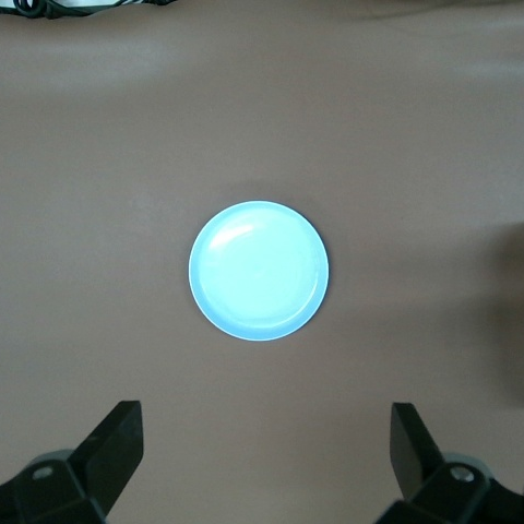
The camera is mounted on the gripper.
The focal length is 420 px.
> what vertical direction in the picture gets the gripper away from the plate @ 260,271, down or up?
down
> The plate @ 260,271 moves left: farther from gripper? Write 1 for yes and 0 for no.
1
